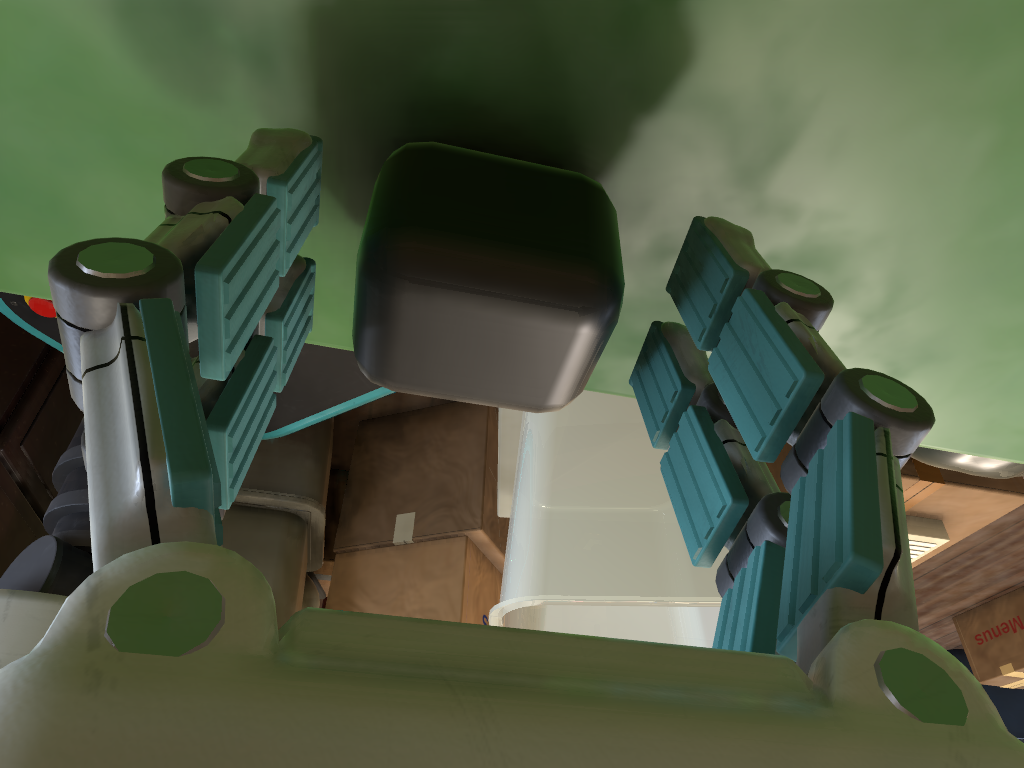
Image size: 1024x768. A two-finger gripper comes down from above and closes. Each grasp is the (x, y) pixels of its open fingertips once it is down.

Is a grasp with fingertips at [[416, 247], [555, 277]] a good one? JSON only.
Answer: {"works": false, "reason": "too_narrow"}

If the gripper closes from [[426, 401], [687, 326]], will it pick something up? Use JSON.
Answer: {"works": false, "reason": "slips"}

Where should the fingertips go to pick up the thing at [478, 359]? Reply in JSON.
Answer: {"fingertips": [[321, 278], [667, 238]]}

